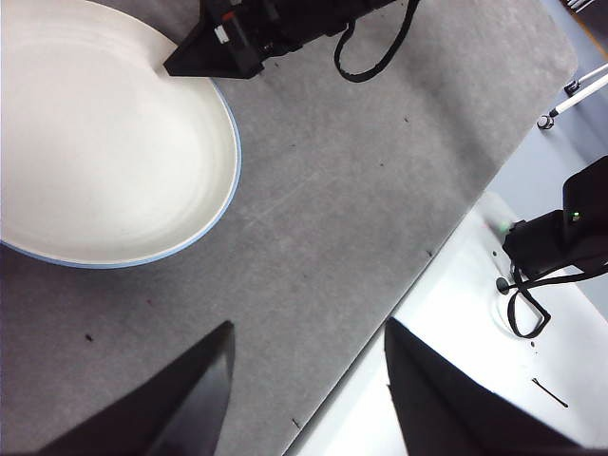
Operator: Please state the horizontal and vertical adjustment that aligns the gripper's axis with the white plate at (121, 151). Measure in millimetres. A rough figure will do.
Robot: Left by 136 mm and up by 14 mm
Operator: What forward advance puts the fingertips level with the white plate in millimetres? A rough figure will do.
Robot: 203 mm
